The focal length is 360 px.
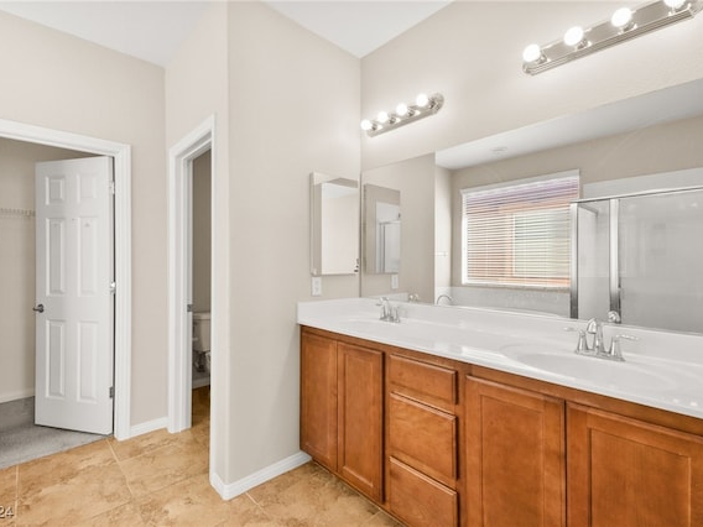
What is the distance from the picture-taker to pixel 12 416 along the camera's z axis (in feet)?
8.77

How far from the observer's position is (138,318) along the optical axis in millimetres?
2571

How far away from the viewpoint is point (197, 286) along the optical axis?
3.63 meters

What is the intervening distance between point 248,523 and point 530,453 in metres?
1.35

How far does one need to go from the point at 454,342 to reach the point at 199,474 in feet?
5.53

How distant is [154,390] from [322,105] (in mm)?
2387

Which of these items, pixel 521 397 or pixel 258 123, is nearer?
pixel 521 397

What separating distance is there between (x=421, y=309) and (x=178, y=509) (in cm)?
168

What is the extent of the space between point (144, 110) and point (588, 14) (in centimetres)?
273

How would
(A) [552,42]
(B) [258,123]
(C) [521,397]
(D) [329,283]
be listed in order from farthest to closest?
1. (D) [329,283]
2. (B) [258,123]
3. (A) [552,42]
4. (C) [521,397]

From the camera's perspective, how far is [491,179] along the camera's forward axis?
6.33 ft

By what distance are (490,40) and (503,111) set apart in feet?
1.29

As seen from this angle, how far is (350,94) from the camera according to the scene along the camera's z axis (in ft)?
8.33

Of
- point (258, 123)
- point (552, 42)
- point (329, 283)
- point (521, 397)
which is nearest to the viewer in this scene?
point (521, 397)

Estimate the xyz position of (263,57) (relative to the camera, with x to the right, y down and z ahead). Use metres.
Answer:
(-0.51, -1.17, 2.04)

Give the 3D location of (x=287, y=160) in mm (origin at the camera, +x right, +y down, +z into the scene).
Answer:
(-388, -623, 2165)

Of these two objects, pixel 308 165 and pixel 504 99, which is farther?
pixel 308 165

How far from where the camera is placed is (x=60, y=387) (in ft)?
8.52

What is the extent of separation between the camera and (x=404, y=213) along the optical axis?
2332 mm

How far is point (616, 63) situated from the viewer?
1517 mm

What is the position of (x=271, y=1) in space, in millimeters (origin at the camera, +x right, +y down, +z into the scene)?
(-455, -1483, 2030)

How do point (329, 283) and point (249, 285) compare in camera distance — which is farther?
point (329, 283)

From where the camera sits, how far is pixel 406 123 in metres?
2.26
